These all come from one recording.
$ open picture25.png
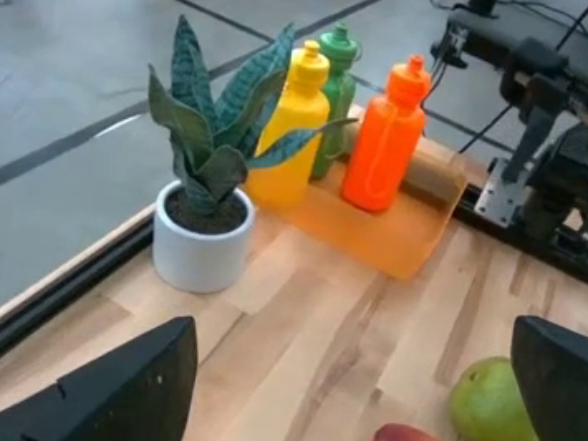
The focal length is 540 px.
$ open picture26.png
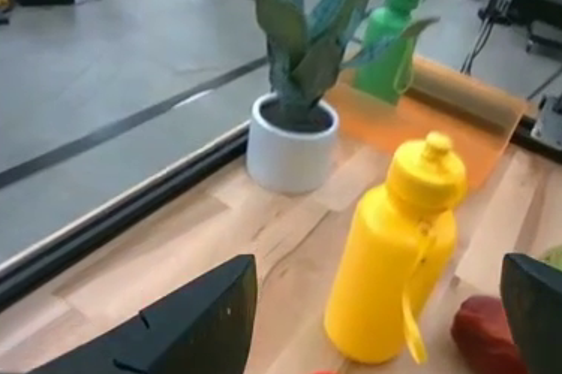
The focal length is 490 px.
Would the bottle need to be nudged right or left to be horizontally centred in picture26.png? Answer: left
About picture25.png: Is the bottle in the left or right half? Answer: right
